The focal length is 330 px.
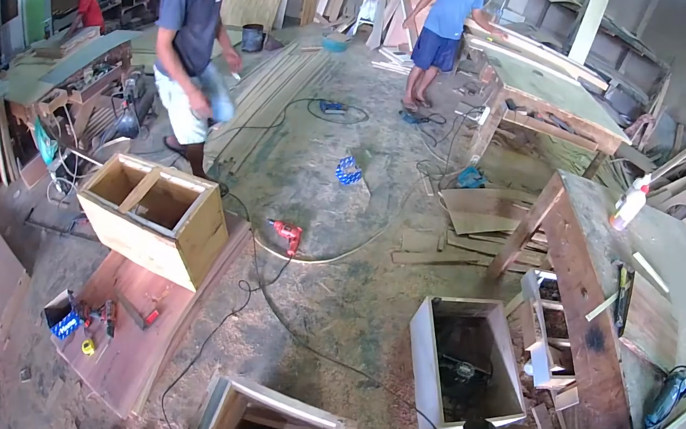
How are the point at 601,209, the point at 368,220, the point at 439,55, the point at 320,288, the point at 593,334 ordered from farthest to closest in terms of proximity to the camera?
the point at 439,55, the point at 368,220, the point at 320,288, the point at 601,209, the point at 593,334

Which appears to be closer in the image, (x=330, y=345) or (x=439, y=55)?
(x=330, y=345)

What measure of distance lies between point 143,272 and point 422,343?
1.382m

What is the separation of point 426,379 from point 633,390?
79.4 centimetres

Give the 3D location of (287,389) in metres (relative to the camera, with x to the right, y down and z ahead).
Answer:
(-0.267, 0.735, 1.226)

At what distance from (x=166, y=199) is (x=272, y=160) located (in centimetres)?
81.1

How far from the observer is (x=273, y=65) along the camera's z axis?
3651 millimetres

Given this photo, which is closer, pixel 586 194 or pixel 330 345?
pixel 586 194

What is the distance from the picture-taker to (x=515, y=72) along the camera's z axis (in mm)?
1937

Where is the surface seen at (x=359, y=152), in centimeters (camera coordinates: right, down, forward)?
(12.1, -46.7, 242.1)

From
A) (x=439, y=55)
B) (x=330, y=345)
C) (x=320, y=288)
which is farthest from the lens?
(x=439, y=55)

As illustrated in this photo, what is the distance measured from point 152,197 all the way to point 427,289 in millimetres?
1680

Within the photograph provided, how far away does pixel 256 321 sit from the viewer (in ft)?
4.752

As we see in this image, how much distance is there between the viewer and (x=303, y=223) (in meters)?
1.886

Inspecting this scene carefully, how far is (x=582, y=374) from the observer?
77.0cm

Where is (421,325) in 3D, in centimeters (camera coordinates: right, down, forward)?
(32.3, 47.6, 129.8)

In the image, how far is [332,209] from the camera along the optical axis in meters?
1.964

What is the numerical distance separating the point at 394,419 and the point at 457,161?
1.968 meters

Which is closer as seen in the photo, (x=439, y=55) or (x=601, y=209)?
(x=601, y=209)

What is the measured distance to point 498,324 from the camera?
129.3cm

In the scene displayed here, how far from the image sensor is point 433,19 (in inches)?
96.13

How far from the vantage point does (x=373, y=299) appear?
1.596m

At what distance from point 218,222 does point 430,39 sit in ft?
7.837
